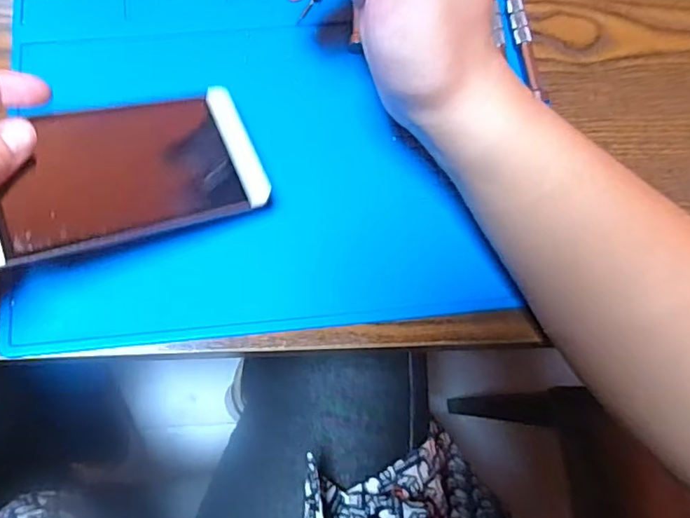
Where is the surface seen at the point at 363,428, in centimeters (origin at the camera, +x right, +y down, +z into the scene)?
(0.9, 14.2, 49.6)

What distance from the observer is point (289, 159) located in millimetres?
312

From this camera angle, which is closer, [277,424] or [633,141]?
[633,141]

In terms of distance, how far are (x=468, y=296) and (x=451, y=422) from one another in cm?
83.5

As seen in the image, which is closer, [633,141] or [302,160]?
[302,160]

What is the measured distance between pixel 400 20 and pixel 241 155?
0.112m

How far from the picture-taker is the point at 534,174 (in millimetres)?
250

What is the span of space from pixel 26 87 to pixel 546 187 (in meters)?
0.235

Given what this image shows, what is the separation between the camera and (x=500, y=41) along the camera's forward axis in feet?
1.165

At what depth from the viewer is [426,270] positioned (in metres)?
0.318

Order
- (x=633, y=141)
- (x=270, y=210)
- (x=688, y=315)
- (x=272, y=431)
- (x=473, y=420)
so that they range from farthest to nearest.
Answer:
(x=473, y=420), (x=272, y=431), (x=633, y=141), (x=270, y=210), (x=688, y=315)

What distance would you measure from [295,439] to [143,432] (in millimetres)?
567

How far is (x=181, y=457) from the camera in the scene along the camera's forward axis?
0.951m

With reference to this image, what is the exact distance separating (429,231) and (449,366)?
81.8 centimetres

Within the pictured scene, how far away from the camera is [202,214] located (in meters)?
0.266

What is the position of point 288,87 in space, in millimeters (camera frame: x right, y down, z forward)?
(-35, -103, 321)

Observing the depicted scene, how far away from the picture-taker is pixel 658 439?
0.957 feet

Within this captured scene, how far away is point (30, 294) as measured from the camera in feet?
0.852

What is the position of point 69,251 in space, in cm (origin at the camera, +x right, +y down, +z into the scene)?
(-11.9, -0.3, 21.9)

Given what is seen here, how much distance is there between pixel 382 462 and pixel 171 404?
594 mm

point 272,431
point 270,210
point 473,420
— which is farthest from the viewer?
point 473,420

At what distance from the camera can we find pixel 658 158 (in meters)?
0.369

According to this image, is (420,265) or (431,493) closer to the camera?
(420,265)
